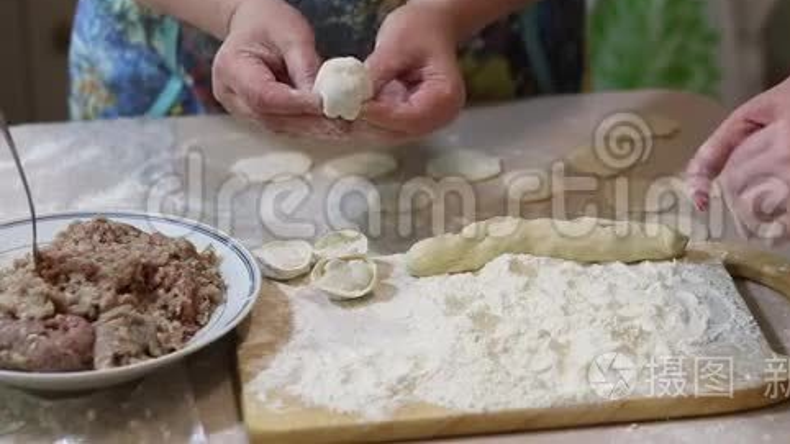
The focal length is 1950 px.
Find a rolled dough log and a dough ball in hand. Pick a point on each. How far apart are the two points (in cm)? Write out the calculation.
Rolled dough log: at (543, 244), depth ≈ 143.1 cm
Dough ball in hand: at (343, 87), depth ≈ 141.4 cm
Offset in the image plane ≈ 18.5 cm
Depth offset = 143.1 - 141.4 = 1.7 cm
Distance = √(offset in the image plane² + depth offset²) = √(18.5² + 1.7²) = 18.6 cm
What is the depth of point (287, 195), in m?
1.57
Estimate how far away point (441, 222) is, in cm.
153.2
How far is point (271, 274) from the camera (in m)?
1.41
